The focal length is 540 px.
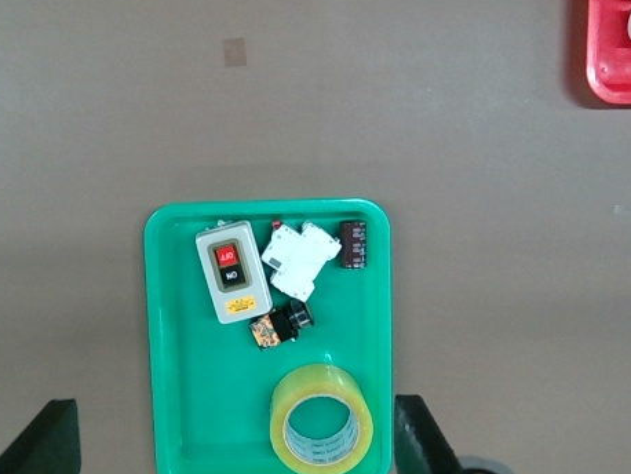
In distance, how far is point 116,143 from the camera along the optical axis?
56.5cm

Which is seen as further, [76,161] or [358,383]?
[358,383]

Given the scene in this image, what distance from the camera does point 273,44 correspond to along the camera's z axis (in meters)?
0.564

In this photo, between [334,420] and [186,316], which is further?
[334,420]

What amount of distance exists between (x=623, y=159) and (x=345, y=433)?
17.41 inches

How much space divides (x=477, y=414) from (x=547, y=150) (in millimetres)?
316

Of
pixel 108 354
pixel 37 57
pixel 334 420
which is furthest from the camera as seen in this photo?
pixel 334 420

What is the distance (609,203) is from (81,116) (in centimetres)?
59.8

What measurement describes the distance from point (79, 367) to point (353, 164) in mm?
388

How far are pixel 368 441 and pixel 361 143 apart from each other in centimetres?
32.3

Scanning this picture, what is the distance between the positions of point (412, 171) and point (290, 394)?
27.8 cm

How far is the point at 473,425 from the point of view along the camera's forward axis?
2.159ft

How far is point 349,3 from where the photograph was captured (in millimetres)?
564

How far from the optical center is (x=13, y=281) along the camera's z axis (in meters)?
0.578

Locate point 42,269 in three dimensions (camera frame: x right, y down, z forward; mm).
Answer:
(-307, 37, 579)

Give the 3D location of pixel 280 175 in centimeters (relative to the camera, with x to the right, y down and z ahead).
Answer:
(-4.0, -6.8, 58.8)

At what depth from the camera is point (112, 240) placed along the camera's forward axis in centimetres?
58.1

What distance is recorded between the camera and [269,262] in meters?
0.567

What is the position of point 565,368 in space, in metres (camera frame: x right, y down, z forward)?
(0.291, 0.153, 0.657)

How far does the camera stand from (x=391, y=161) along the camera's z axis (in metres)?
0.597

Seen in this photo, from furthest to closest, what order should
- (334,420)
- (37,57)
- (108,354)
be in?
(334,420)
(108,354)
(37,57)

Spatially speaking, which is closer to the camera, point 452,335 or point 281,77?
point 281,77

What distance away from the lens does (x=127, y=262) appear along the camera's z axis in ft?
1.926
